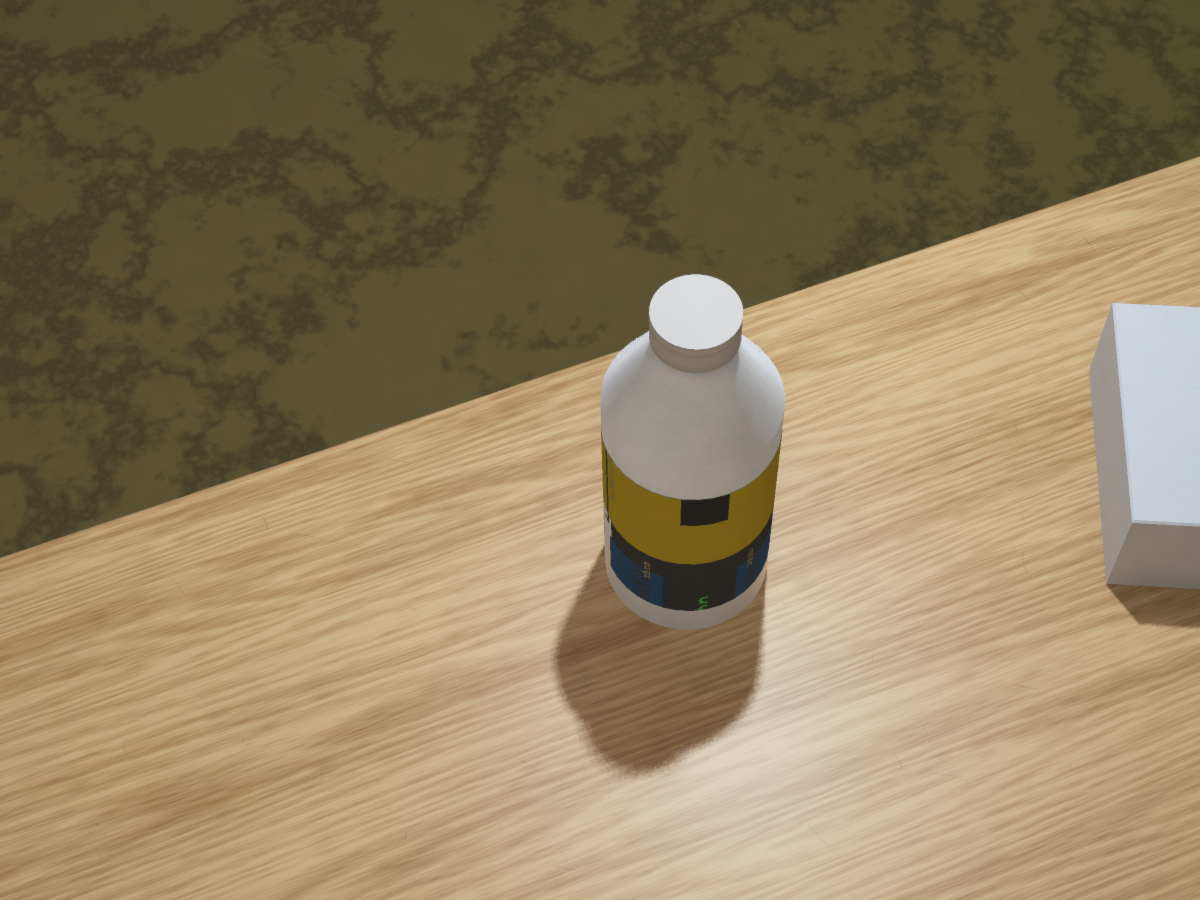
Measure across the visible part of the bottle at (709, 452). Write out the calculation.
Actual size ~ 6.0 cm
Edges: (602, 452), (779, 452)
Apparent size = 779 - 602 = 177 px
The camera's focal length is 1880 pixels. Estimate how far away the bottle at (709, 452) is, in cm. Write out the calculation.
Distance = focal length * actual size / apparent size = 1880 * 6.0 / 177 = 63.7 cm
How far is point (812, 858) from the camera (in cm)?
66.4
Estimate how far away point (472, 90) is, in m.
2.004
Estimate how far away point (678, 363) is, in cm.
60.0
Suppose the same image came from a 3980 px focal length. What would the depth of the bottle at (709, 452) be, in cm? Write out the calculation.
Distance = focal length * actual size / apparent size = 3980 * 6.0 / 177 = 134.9 cm
